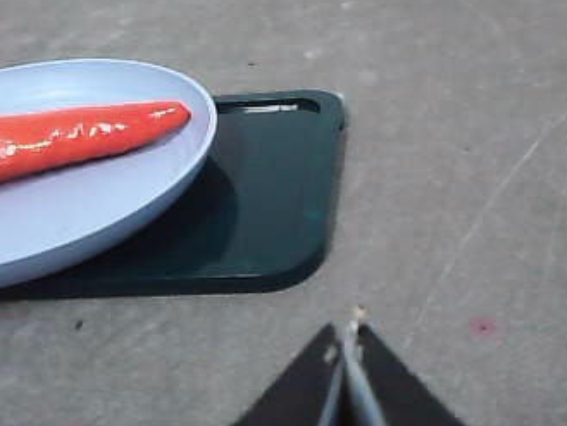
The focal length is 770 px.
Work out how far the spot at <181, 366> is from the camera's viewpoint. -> Estimated at 0.298m.
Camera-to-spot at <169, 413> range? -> Looks like 0.281m.
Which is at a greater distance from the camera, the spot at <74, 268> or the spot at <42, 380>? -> The spot at <74, 268>.
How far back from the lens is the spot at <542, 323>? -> Its depth is about 0.288m.
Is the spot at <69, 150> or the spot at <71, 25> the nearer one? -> Looks like the spot at <69, 150>.
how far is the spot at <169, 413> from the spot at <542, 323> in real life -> Approximately 0.140m.
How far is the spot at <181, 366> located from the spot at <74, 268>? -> approx 0.080m
